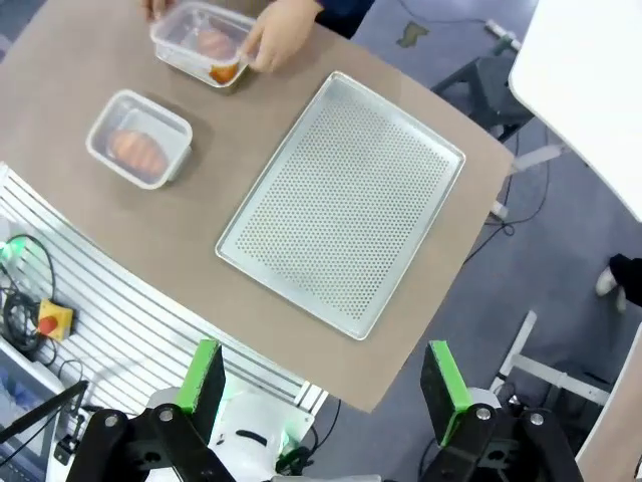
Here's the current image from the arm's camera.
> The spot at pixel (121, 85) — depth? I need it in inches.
23.8 in
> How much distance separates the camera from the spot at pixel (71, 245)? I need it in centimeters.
71.7 cm
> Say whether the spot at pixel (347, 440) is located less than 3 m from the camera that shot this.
Yes
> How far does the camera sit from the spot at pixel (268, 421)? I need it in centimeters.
66.6 cm
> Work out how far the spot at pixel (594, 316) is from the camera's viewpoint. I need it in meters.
1.644 m
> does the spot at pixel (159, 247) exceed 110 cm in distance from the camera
No
